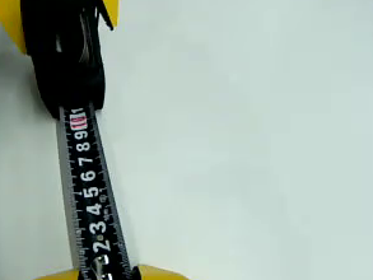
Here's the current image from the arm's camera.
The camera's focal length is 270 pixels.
How far is the dark numbered blade near (86, 199) from where the picture was taken? ~12.8 cm
Tell me which of point (244, 267) and point (191, 82) sits nearer to the lens. Point (244, 267)
From the camera, how far is point (141, 213)? ~14.3 cm
Estimate how far from the lens point (3, 98) is. ~17.3 cm
Estimate the distance from the camera to point (29, 67). ~19.8 cm
Let me know whether point (189, 192) is farther from the camera than 37 cm. Write 1 for yes and 0 for no. 0
Camera-to-point (83, 192) range? ~13.0 cm
I want to know how far the dark numbered blade near (86, 199) is from point (3, 98). ~12.0 cm
